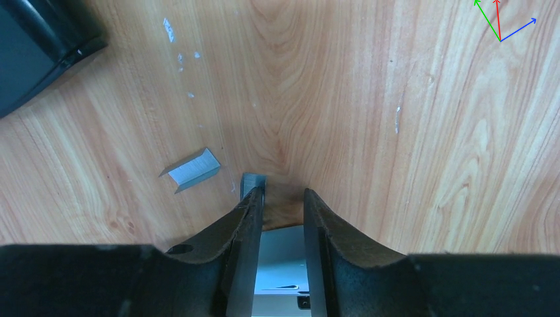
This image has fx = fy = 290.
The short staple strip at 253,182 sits 1.6 centimetres from the gripper's fingertips.
